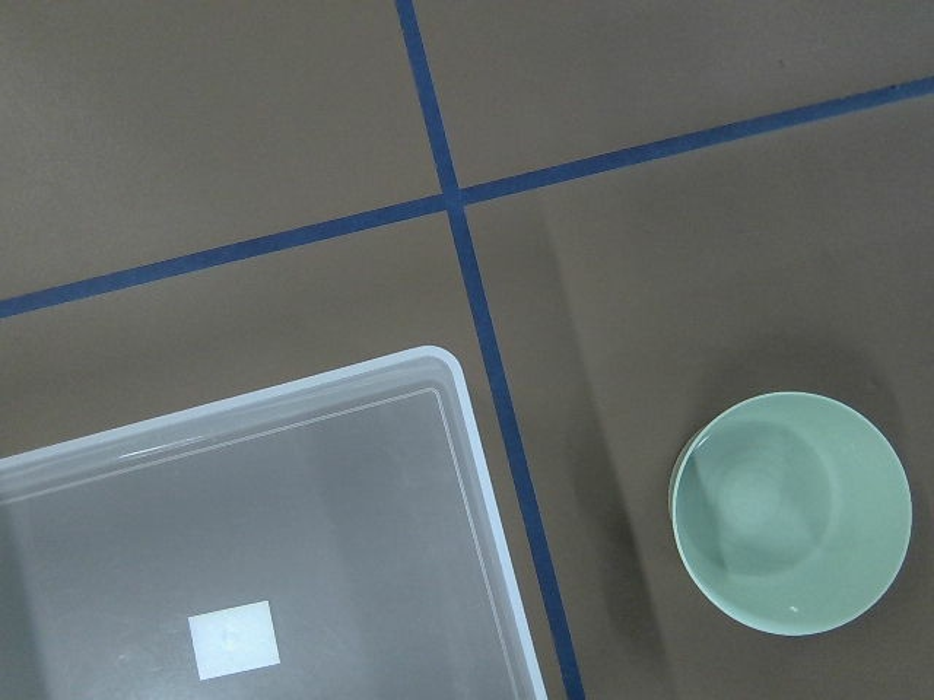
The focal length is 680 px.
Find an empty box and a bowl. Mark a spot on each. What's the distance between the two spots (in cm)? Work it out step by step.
Empty box: pixel (292, 495), depth: about 37.3 cm
Bowl: pixel (791, 509), depth: about 37.6 cm
Difference in the image plane: about 27.6 cm
Depth difference = 37.6 - 37.3 = 0.3 cm
Total distance = sqrt(difference in the image plane^2 + depth difference^2) = sqrt(27.6^2 + 0.3^2) = 27.6 cm
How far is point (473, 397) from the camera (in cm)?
37.7
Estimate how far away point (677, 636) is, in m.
0.37
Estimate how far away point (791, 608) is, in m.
0.36
